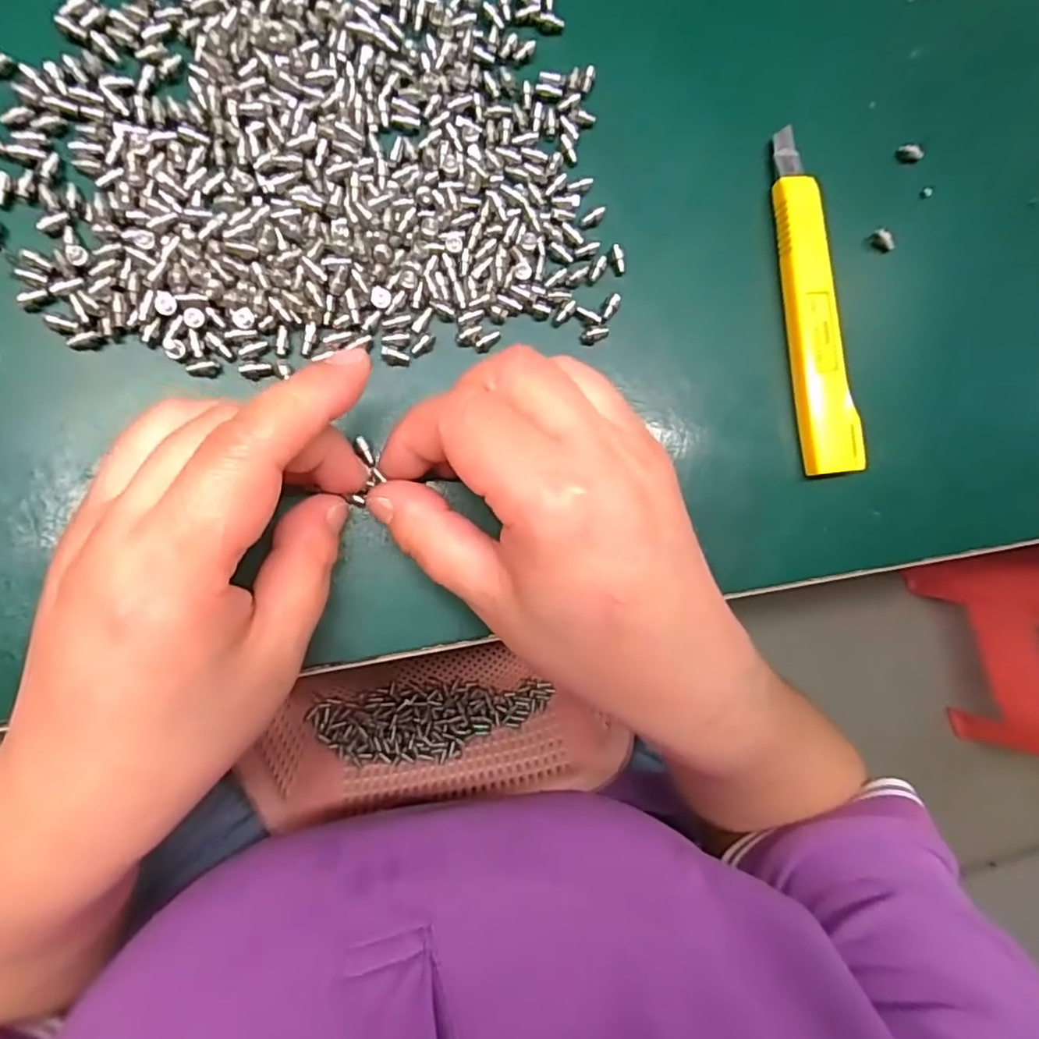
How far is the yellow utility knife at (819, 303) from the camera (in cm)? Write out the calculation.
Edge pixels: (786, 126), (837, 474)
Physical size parallel to the image plane ≈ 13.4 cm
Apparent size = √((837 - 786)² + (474 - 126)²) = 352 px
Focal length ≈ 610 px
Distance from the camera = focal length · physical size / apparent size = 610 · 13.4 / 352 = 23.2 cm
